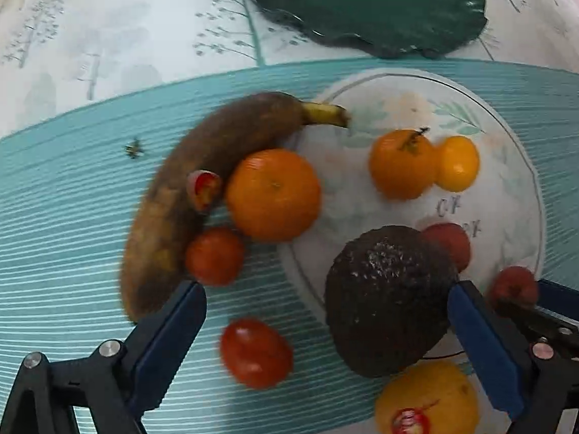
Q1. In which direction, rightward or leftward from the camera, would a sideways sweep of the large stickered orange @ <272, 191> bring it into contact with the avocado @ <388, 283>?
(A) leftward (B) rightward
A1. (B) rightward

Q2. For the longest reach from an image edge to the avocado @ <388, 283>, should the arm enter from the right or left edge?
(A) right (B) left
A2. (B) left

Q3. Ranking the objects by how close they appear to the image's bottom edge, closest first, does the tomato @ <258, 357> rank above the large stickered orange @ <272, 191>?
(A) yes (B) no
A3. (A) yes

